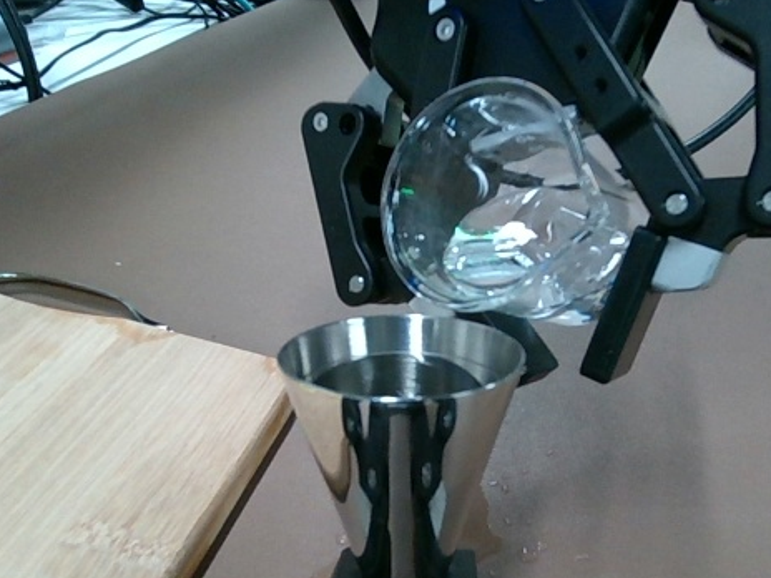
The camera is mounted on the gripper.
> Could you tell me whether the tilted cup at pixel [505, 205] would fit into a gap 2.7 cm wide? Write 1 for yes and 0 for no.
0
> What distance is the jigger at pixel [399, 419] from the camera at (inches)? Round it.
~4 in
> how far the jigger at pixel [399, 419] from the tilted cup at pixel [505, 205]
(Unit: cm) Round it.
~9 cm
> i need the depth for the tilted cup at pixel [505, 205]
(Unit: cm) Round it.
~17 cm
